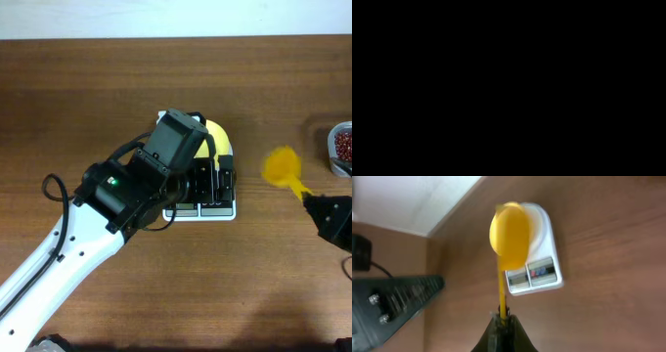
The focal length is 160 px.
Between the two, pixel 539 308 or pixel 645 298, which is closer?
pixel 645 298

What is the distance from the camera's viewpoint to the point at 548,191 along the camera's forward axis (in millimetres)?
403

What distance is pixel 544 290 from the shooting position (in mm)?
376

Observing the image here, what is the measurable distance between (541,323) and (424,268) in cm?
86.6

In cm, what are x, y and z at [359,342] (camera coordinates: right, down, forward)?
(-12.8, 6.8, 13.8)

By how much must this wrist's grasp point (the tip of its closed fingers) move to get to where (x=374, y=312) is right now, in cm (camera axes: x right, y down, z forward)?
(-12.0, 0.9, 4.7)

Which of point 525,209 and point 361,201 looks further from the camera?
point 361,201

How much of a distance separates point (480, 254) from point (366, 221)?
758 mm

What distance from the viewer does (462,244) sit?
687 millimetres

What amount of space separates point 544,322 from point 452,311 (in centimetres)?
44.9

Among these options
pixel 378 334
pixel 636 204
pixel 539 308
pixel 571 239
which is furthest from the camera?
pixel 539 308

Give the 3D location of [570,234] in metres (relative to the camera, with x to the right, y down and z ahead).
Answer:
(0.137, -0.064, 0.347)

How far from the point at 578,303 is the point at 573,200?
22.4 cm

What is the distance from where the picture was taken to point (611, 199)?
29.8 cm

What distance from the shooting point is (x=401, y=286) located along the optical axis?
15.8 centimetres

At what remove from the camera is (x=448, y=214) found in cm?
83.8

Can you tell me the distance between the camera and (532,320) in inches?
15.30

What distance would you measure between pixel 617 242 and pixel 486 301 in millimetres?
393

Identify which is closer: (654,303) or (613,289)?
(654,303)

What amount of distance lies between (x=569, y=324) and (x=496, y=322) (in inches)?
11.61

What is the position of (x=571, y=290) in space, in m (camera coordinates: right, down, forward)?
(0.132, 0.055, 0.332)

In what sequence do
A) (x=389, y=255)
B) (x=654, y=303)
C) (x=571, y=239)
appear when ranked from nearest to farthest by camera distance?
(x=654, y=303), (x=571, y=239), (x=389, y=255)

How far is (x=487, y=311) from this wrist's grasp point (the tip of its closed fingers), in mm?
441

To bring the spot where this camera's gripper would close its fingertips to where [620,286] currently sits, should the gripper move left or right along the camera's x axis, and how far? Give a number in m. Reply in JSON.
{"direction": "right", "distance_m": 0.195}

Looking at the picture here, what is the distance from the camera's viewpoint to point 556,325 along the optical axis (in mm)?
345

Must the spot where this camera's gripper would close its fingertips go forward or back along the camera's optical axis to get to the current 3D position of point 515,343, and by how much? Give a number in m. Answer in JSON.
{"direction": "back", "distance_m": 0.034}

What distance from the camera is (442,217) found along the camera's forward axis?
0.894m
